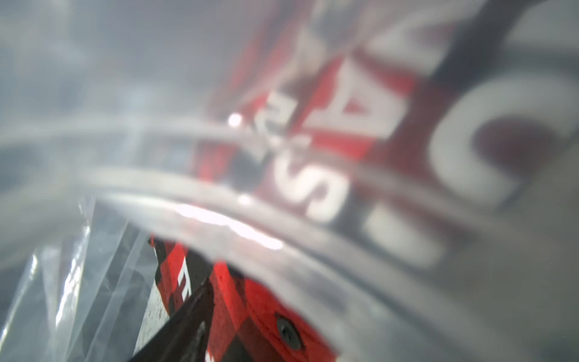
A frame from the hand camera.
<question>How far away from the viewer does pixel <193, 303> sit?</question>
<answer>roughly 0.078 m</answer>
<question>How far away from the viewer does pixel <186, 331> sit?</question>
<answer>roughly 0.069 m</answer>
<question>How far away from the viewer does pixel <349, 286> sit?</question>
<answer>roughly 0.097 m</answer>
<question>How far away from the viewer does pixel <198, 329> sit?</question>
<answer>roughly 0.080 m</answer>
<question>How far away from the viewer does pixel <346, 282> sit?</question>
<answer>roughly 0.099 m</answer>
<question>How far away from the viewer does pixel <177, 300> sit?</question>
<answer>roughly 0.140 m</answer>
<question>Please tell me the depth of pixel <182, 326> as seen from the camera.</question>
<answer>roughly 0.069 m</answer>
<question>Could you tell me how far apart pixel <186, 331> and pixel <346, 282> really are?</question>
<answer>roughly 0.071 m</answer>
